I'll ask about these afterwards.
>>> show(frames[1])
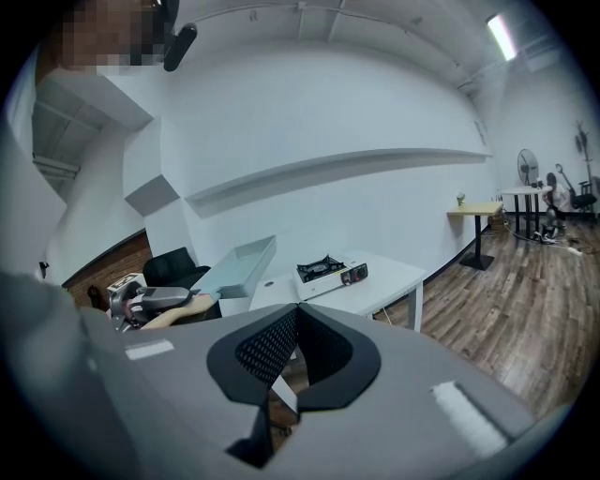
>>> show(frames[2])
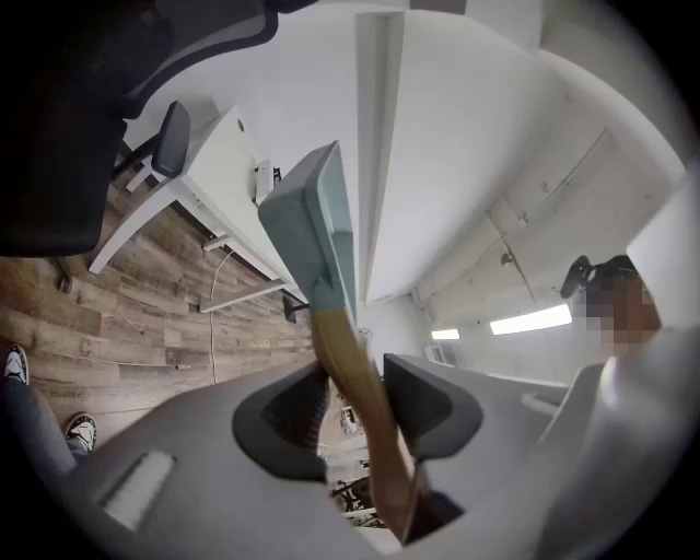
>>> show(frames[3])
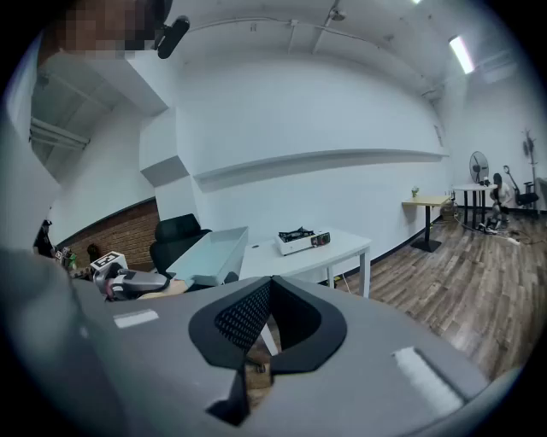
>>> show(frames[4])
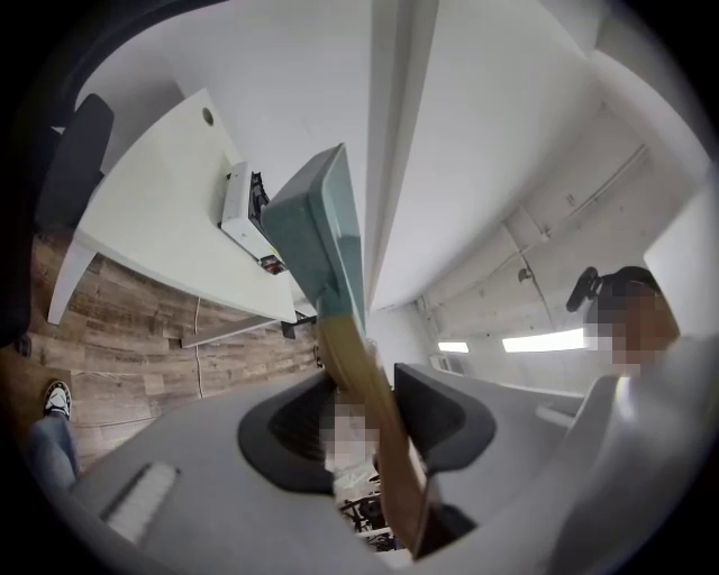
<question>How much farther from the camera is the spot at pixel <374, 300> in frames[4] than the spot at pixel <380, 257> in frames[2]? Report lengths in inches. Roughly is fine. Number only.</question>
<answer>46</answer>
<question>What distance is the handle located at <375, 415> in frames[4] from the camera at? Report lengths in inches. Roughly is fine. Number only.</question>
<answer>3</answer>
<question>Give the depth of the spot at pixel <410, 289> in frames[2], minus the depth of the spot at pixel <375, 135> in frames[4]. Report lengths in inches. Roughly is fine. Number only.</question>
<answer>170</answer>
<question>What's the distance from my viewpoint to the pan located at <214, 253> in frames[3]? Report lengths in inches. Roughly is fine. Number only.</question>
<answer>13</answer>
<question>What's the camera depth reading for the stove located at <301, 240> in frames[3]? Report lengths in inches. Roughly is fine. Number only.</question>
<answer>31</answer>
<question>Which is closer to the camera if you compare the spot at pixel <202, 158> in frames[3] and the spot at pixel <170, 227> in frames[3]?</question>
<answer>spot at pixel <170, 227> in frames[3]</answer>
